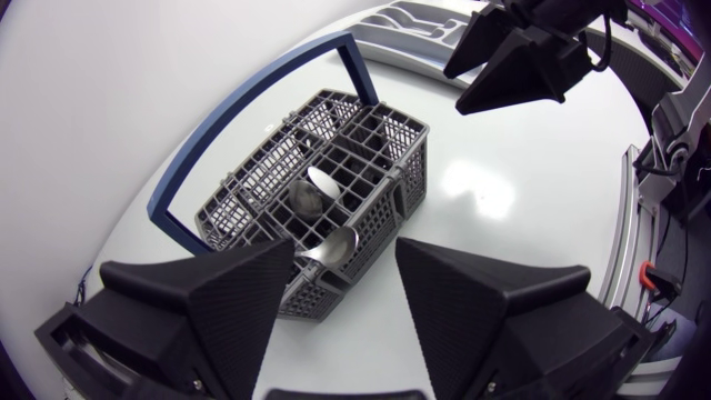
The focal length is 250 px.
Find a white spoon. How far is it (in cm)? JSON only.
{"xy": [322, 181], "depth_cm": 18.7}
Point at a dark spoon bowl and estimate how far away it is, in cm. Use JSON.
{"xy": [302, 200], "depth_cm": 18.6}
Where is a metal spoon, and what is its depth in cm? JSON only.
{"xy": [331, 247], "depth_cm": 17.5}
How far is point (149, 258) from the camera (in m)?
0.387
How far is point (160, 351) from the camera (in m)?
0.029
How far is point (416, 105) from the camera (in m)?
0.405
